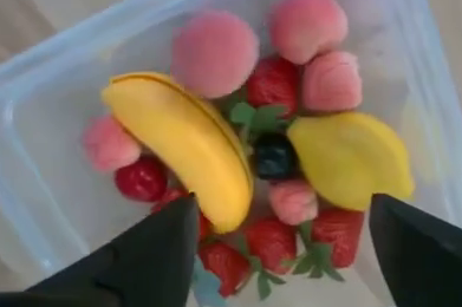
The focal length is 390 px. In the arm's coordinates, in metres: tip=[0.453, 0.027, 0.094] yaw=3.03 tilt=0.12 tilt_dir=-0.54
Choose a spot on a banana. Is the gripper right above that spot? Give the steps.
Banana: at (171, 121)
Going straight down, the gripper lands at: (299, 141)
Offset right in the picture ≈ -0.055 m
Offset up in the picture ≈ 0.009 m
Picture right, in the arm's axes = (cos(yaw), sin(yaw)) = (cos(3.03), sin(3.03)) = (-0.994, 0.111)
Picture up, in the arm's axes = (-sin(yaw), cos(yaw)) = (-0.111, -0.994)
Move = offset right × picture right + offset up × picture up = -0.055 × (-0.994, 0.111) + 0.009 × (-0.111, -0.994) = (0.054, -0.015) m
Target = tip + move = (0.453, 0.027) + (0.054, -0.015) = (0.507, 0.012) m
Distance to move = √(0.054² + (-0.015)²) = 0.056 m
Lined up (within 0.02 m)? 0.056 ≥ 0.02, so no
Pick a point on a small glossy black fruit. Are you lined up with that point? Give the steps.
Small glossy black fruit: at (274, 158)
Going straight down, the gripper lands at: (299, 141)
Offset right in the picture ≈ -0.012 m
Offset up in the picture ≈ -0.012 m
Picture right, in the arm's axes = (cos(yaw), sin(yaw)) = (cos(3.03), sin(3.03)) = (-0.994, 0.111)
Picture up, in the arm's axes = (-sin(yaw), cos(yaw)) = (-0.111, -0.994)
Move = offset right × picture right + offset up × picture up = -0.012 × (-0.994, 0.111) + (-0.012) × (-0.111, -0.994) = (0.013, 0.011) m
Target = tip + move = (0.453, 0.027) + (0.013, 0.011) = (0.466, 0.038) m
Distance to move = √(0.013² + 0.011²) = 0.017 m
Lined up (within 0.02 m)? 0.017 < 0.02, so yes
